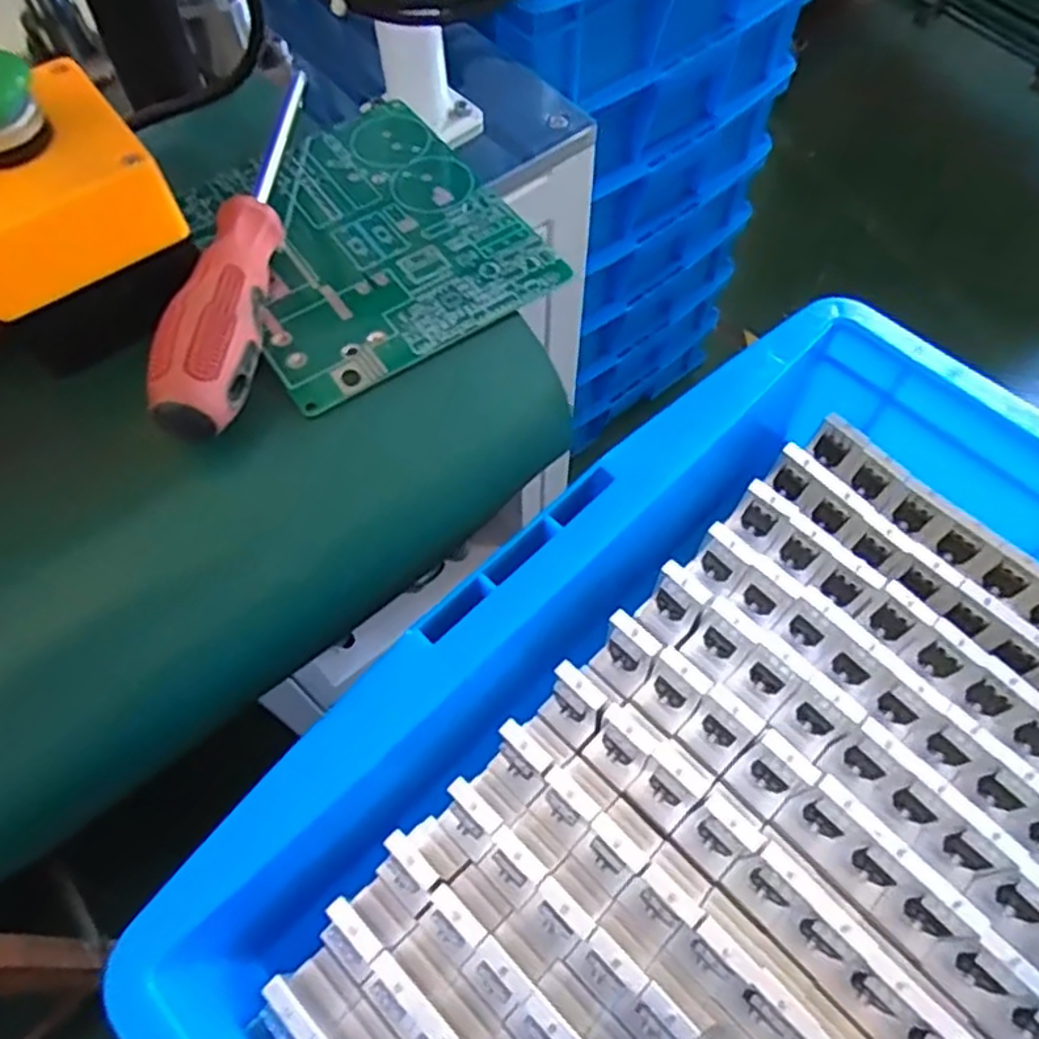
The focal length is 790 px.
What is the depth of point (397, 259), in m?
0.328
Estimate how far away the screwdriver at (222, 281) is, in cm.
30.7
